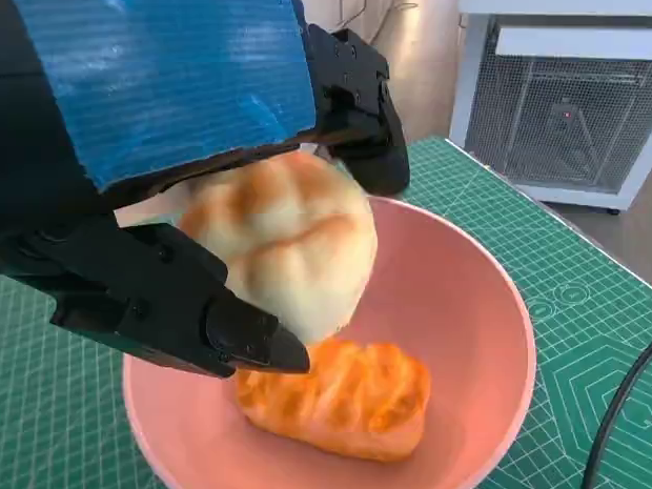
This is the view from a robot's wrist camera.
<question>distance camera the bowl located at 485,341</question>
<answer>223 millimetres</answer>
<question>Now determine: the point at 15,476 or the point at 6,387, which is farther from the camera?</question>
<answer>the point at 6,387</answer>
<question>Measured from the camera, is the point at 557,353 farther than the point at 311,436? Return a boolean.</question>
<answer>true</answer>
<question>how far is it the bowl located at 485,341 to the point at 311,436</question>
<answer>105 millimetres</answer>
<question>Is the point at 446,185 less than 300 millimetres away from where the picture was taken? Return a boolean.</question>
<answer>false</answer>
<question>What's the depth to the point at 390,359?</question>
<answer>221 millimetres</answer>
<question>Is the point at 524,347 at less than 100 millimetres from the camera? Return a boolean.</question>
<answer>false</answer>
